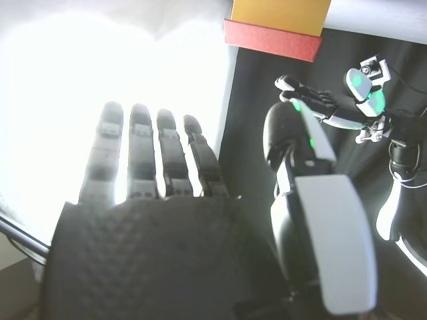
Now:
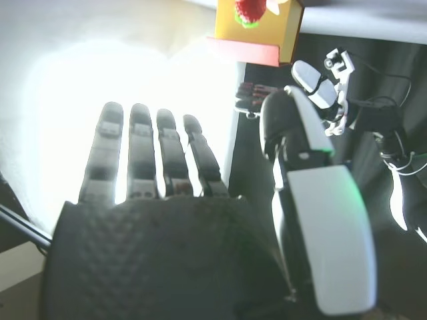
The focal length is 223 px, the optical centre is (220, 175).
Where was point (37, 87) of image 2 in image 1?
[11, 65]
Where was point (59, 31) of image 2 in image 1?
[35, 2]
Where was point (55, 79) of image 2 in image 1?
[31, 56]
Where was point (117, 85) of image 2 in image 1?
[102, 66]
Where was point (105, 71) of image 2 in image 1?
[88, 50]
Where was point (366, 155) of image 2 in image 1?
[354, 150]
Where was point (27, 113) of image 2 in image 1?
out of view
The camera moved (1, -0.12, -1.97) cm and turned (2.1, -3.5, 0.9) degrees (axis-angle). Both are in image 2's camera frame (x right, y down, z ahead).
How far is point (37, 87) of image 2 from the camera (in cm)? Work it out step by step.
Match in image 1: (11, 65)
Lens distortion: too large to triangulate
Depth by eye ≈ 39.1 cm
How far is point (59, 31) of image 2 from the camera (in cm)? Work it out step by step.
Match in image 1: (35, 2)
Lens distortion: too large to triangulate
Depth by eye ≈ 37.4 cm
